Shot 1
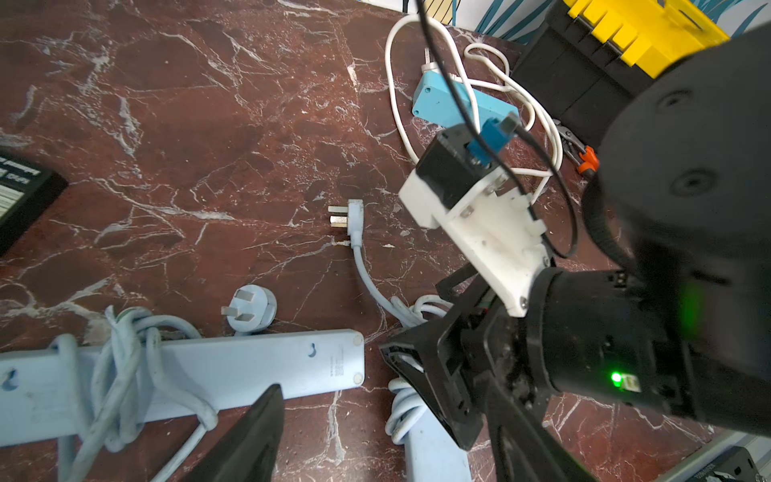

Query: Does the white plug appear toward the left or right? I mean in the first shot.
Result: Left
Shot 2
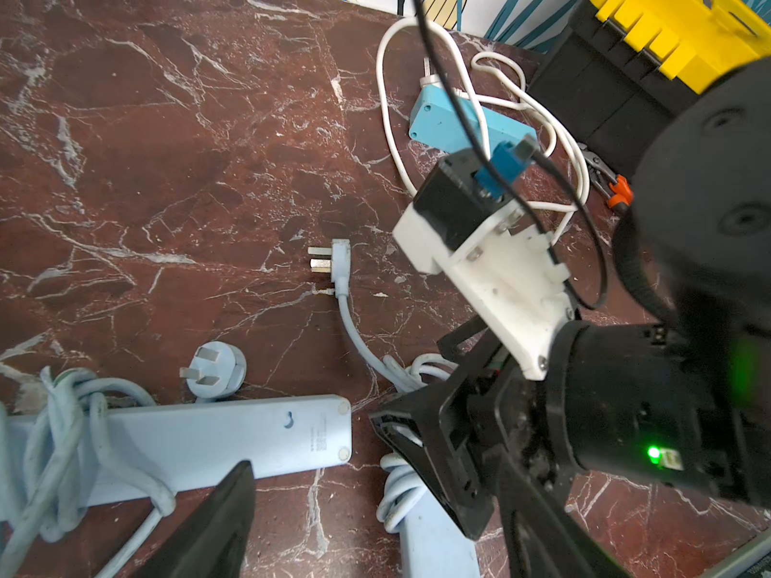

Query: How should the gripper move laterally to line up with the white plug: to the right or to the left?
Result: Left
